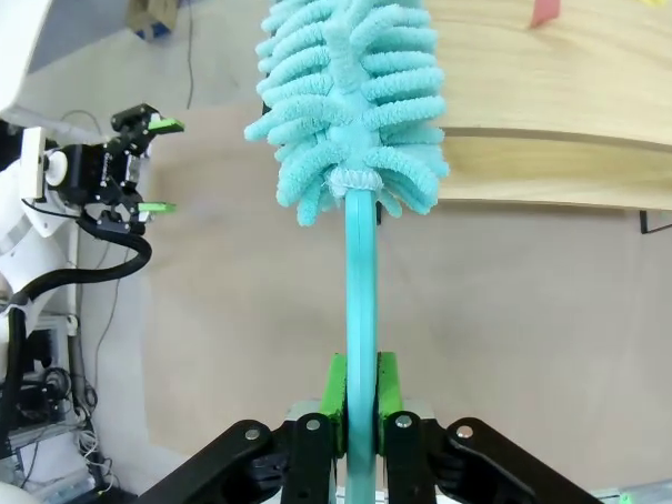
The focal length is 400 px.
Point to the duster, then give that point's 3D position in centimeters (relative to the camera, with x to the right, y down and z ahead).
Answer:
[344,94], at (0.3, -4.6, 11.1)

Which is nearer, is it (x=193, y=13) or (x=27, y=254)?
(x=27, y=254)

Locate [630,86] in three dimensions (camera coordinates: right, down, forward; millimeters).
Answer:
(167, -95, 169)

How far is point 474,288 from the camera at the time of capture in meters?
0.510

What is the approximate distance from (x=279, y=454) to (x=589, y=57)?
0.243m

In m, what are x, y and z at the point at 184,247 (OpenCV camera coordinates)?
(-0.245, -0.009, 0.617)

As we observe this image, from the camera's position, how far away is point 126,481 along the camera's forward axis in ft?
5.468

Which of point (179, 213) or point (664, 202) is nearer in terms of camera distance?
point (664, 202)

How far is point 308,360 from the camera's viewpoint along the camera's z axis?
0.558 m

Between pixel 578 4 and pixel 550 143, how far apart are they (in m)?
0.185

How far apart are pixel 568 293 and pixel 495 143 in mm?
255

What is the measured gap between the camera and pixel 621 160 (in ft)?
1.071

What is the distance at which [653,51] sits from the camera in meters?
0.165

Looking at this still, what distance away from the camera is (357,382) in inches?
4.56

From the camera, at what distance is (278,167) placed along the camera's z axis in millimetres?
587

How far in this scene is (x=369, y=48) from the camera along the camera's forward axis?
0.364 feet

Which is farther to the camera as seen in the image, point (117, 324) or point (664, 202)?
point (117, 324)

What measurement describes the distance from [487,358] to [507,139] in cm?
29.3
